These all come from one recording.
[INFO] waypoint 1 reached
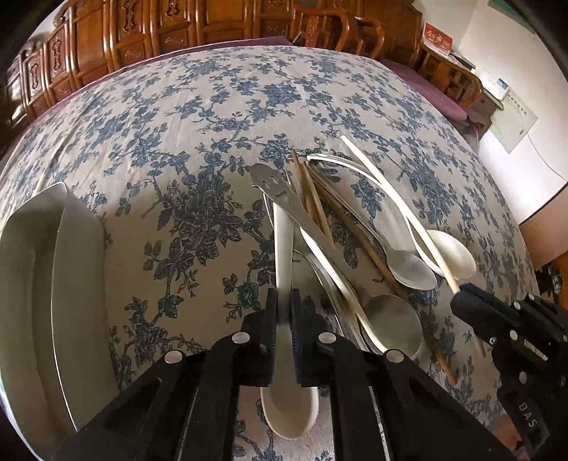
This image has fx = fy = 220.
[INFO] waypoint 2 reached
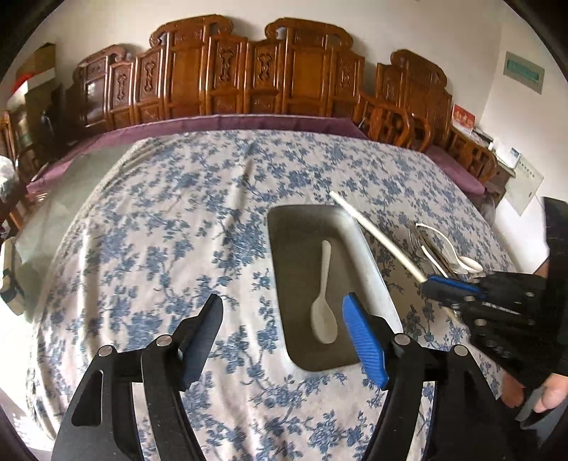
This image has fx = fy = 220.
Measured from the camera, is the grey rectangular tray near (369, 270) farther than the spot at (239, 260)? nope
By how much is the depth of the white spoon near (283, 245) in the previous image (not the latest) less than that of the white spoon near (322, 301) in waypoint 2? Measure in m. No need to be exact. 0.12 m
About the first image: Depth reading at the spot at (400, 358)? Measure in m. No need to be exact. 0.06 m
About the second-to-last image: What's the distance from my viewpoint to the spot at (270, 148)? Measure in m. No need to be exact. 0.18 m
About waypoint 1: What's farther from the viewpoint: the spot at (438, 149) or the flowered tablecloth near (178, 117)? the spot at (438, 149)
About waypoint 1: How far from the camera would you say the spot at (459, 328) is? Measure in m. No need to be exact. 0.13 m
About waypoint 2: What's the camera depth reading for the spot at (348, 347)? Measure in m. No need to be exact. 0.22 m
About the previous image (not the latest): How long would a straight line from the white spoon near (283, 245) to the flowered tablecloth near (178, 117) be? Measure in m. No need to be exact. 0.20 m
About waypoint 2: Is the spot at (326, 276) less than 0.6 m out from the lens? yep
